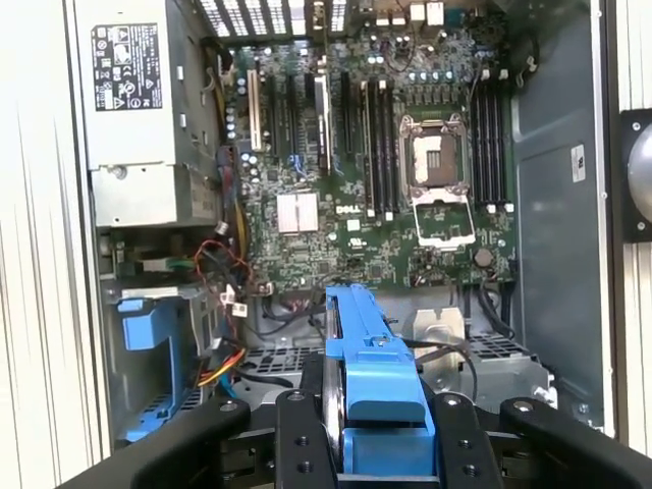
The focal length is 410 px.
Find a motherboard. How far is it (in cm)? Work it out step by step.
Location: (370, 138)
Edge pixels: (363, 26), (379, 288)
Size in the image = sqrt((379 - 363)**2 + (288 - 26)**2) = 262 px
True size ~ 29.7 cm
Depth = focal length * true size / size in the image = 410 * 29.7 / 262 = 46.5 cm
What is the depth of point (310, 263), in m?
0.461
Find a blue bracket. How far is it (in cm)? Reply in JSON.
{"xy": [383, 394], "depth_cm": 9.1}
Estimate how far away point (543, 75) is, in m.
0.400
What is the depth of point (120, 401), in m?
0.337
